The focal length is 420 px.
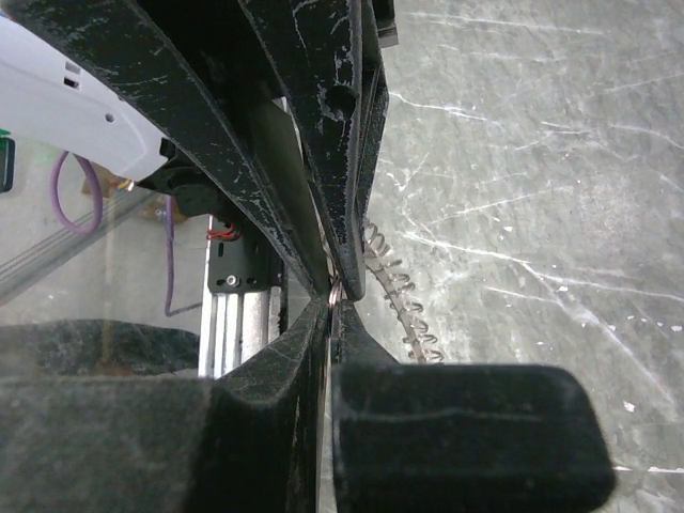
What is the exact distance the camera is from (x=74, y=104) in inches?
10.04

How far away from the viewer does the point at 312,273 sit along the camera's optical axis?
14.4 cm

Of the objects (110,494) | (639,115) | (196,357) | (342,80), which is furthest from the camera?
(196,357)

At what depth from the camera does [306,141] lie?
105mm

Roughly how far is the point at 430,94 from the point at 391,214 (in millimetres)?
131

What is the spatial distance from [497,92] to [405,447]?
43.0cm

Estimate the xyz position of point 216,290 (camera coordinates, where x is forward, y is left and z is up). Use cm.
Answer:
(43.2, 13.7, -3.8)

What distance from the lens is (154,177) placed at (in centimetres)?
32.0

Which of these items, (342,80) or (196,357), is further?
(196,357)

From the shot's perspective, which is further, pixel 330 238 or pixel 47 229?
pixel 47 229

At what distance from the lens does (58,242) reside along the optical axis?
0.534 metres

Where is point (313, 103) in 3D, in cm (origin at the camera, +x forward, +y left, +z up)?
(9.6, 0.8, 3.4)

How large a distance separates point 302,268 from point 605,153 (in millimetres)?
338

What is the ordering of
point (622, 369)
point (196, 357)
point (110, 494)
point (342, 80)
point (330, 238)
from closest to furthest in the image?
1. point (110, 494)
2. point (342, 80)
3. point (330, 238)
4. point (622, 369)
5. point (196, 357)

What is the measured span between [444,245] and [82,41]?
33.8cm

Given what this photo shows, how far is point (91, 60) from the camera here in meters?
0.081

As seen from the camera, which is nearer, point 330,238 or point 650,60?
point 330,238

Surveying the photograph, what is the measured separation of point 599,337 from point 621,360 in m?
0.023

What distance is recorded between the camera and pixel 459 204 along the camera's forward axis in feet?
1.276

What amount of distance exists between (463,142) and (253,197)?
12.88 inches

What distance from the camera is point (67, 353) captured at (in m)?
0.497

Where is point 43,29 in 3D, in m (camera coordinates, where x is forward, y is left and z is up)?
(0.074, 0.054, 0.040)

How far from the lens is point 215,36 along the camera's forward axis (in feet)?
0.322
